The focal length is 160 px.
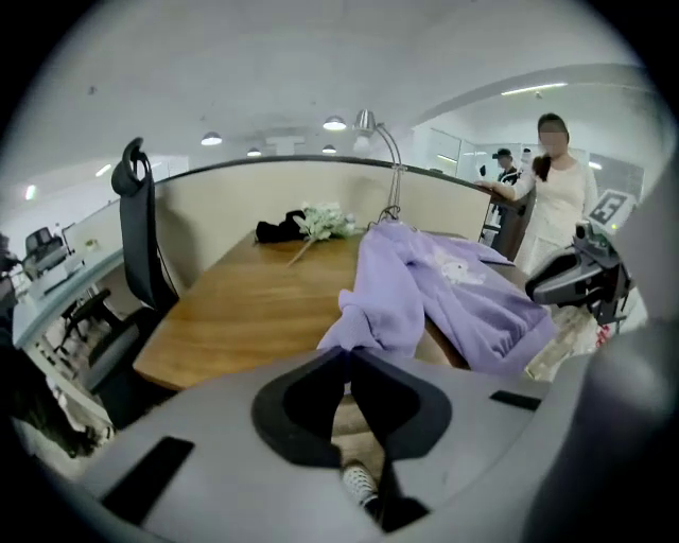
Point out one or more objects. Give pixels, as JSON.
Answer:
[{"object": "cuff", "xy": [366, 331]}]

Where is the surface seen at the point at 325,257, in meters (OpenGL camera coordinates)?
(-0.047, 0.030, -0.405)

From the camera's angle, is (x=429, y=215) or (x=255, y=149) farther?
(x=255, y=149)

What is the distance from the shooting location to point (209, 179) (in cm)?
48.1

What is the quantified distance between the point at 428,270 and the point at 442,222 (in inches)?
20.92

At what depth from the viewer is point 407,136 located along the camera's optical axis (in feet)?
8.651

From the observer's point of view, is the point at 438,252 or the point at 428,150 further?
the point at 428,150

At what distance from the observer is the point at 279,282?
29.8 centimetres

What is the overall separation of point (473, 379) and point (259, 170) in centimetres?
72.4

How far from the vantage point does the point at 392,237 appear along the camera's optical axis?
0.476 meters

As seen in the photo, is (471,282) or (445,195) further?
(445,195)

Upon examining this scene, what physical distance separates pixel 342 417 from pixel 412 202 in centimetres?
74.6

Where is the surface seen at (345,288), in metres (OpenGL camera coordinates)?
(0.003, -0.037, -0.292)

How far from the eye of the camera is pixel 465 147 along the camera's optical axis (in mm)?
2643

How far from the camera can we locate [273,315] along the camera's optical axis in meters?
0.225

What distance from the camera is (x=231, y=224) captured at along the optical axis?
1.900 feet

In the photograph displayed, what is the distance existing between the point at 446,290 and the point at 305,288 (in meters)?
0.258

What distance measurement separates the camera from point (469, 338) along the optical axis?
0.162 m
